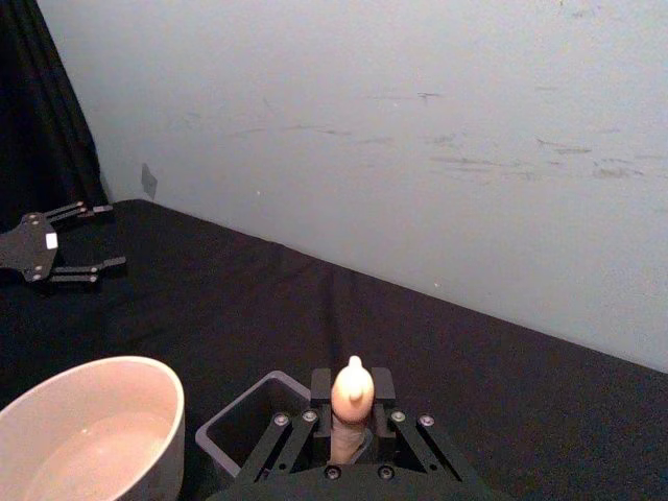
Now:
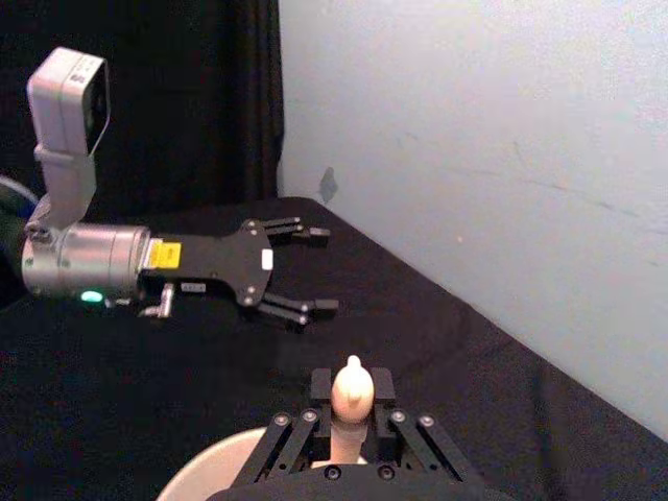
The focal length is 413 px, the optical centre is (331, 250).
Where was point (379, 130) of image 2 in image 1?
[169, 118]
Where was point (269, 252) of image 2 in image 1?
[53, 234]
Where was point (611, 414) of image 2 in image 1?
[382, 286]
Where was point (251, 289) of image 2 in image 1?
[38, 267]
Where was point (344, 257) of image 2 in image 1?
[172, 238]
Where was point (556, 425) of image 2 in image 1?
[342, 305]
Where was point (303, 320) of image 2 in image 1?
[93, 279]
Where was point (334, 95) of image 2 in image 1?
[123, 95]
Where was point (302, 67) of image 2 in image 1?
[86, 74]
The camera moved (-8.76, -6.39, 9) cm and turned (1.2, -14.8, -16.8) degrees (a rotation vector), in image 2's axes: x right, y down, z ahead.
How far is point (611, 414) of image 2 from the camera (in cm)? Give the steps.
In image 1: (382, 286)
Lens distortion: small
With the camera's turn undone = (382, 286) rotated by (-1.2, 14.8, 16.8) degrees = (480, 328)
Shift in x = 480 − 611 = -131 px
Pixels from centre = 480 − 331 = 149 px
Depth = (focal length × move right − pixels from centre × move ahead) / shift = (413 × (-8.76) − 149 × 9) / (-131) = (-3617.88 − 1341) / (-131) = -4958.88 / (-131) = 37.9 cm
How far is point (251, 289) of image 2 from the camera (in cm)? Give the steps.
In image 1: (38, 267)
Lens distortion: small
With the camera's turn undone = (38, 267) rotated by (-1.2, 14.8, 16.8) degrees = (180, 213)
Shift in y = 213 − 289 = -76 px
Pixels from centre = 213 − 250 = -37 px
Depth = (focal length × move down − pixels from centre × move ahead) / shift = (413 × (-6.39) − (-37) × 9) / (-76) = (-2639.07 − (-333)) / (-76) = -2306.07 / (-76) = 30.3 cm
